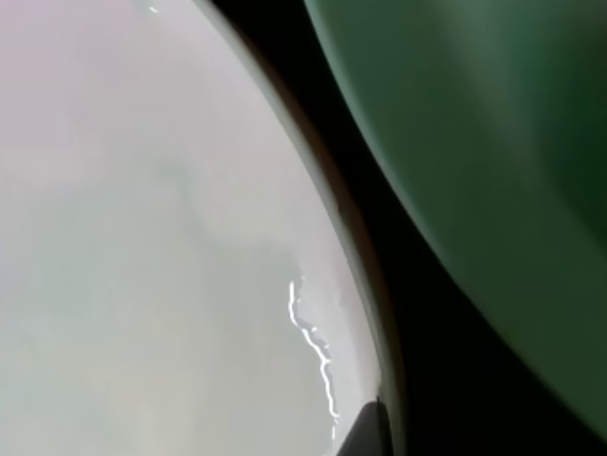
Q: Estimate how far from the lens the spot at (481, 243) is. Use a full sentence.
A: Along the camera's viewing axis, the spot at (481, 243) is 2.8 inches out.
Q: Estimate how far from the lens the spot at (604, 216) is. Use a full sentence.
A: Along the camera's viewing axis, the spot at (604, 216) is 2.7 inches out.
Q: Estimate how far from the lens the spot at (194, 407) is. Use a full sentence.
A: Along the camera's viewing axis, the spot at (194, 407) is 4.4 inches out.
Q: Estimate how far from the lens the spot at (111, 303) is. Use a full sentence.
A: Along the camera's viewing axis, the spot at (111, 303) is 4.6 inches out.
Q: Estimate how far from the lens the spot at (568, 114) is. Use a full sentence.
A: Along the camera's viewing axis, the spot at (568, 114) is 2.7 inches out.
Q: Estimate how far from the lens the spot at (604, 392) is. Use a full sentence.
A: Along the camera's viewing axis, the spot at (604, 392) is 2.7 inches out.
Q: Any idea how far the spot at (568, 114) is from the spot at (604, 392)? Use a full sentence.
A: distance from the spot at (568, 114) to the spot at (604, 392) is roughly 1.4 inches
